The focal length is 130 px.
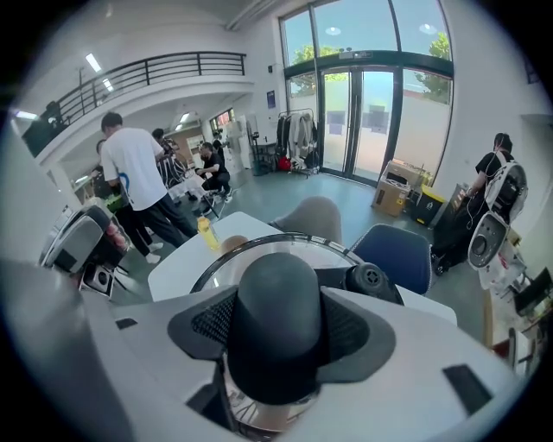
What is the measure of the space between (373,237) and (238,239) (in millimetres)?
707

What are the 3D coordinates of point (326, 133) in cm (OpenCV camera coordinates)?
(137.6, -267.2, 324.6)

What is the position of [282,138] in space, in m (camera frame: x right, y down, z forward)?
(0.119, -2.643, 3.581)

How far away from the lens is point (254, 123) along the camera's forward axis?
4.359 meters

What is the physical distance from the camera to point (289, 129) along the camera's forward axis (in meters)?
3.283

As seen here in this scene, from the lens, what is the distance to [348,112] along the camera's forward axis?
2516mm

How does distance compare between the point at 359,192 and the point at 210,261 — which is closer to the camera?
the point at 210,261

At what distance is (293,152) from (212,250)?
384.9cm

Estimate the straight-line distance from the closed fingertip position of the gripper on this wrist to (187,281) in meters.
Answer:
0.624

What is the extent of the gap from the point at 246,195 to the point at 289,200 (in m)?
1.110

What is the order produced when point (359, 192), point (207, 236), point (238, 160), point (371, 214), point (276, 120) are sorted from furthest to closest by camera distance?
point (238, 160) > point (276, 120) > point (359, 192) > point (371, 214) > point (207, 236)

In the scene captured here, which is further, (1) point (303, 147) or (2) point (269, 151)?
(2) point (269, 151)

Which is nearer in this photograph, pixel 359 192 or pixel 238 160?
pixel 359 192

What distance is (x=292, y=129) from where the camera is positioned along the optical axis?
312.4 centimetres

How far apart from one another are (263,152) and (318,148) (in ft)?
6.403

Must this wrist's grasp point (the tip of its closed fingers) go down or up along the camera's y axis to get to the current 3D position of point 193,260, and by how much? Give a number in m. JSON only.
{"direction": "down", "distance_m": 0.136}

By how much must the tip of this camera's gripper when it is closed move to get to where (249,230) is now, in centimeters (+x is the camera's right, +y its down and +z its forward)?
(-16.9, -2.0, 65.1)

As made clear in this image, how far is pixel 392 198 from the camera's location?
6.421 feet

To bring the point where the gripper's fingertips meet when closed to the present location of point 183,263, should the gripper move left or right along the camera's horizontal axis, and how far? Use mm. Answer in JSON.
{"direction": "left", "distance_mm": 501}

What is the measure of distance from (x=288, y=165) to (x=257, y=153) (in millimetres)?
1227

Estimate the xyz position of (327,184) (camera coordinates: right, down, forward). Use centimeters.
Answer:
(123.4, -103.8, 317.2)

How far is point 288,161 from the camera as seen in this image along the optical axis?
13.046 ft

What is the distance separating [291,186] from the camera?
10.584ft

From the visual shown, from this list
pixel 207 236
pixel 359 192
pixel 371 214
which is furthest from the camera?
pixel 359 192

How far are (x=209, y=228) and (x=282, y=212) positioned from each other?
6.397ft

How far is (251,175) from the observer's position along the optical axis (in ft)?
13.820

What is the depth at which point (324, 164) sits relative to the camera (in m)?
3.759
